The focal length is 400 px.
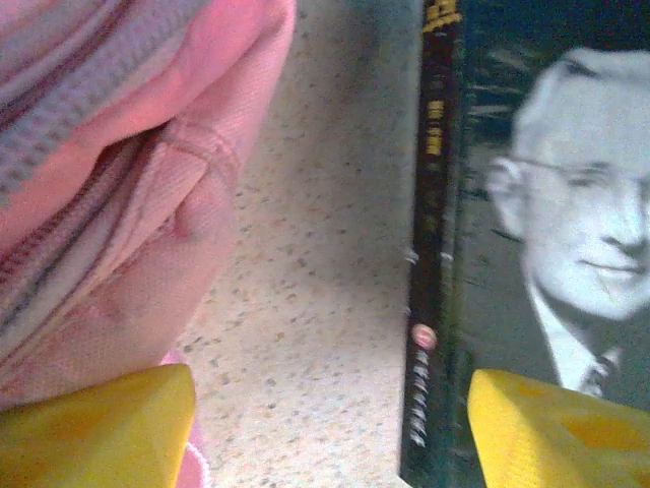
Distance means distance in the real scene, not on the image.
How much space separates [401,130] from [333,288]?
3.74 inches

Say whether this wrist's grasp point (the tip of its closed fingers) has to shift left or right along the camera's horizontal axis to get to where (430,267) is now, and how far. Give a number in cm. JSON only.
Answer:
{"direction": "right", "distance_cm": 2.8}

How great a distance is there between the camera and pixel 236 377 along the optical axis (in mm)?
153

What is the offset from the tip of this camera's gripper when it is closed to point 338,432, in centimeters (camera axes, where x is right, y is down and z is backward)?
(0.5, 5.9, -10.1)

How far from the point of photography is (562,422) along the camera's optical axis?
0.223 feet

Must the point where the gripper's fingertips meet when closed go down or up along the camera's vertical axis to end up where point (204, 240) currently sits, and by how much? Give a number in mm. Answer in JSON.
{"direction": "up", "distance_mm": 35}

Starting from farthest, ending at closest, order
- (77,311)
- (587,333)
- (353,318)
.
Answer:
(353,318)
(587,333)
(77,311)

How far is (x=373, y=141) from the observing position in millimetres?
200

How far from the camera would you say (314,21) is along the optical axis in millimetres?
170

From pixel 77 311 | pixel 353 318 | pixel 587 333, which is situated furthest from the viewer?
pixel 353 318

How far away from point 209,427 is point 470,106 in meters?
0.141

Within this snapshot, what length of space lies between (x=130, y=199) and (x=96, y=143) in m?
0.014

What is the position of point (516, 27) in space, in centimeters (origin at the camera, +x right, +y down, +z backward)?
(5.3, -6.0, -10.9)

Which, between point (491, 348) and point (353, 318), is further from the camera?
point (353, 318)

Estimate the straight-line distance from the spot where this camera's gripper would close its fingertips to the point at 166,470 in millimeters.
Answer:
38

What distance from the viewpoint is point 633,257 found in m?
0.106

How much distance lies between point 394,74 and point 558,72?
111 mm

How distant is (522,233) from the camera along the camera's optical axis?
110 millimetres

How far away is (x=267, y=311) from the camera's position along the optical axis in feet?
0.531

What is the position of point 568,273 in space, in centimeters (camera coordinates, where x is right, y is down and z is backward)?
(6.8, 0.8, -10.9)

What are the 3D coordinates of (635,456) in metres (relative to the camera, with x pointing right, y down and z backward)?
(0.046, 0.031, -0.058)

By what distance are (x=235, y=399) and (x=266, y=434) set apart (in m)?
0.024

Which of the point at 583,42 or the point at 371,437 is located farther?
the point at 371,437

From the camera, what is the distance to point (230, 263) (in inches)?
5.87

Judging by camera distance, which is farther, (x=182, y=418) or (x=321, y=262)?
(x=321, y=262)

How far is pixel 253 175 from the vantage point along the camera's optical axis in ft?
0.505

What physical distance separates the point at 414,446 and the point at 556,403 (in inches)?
1.93
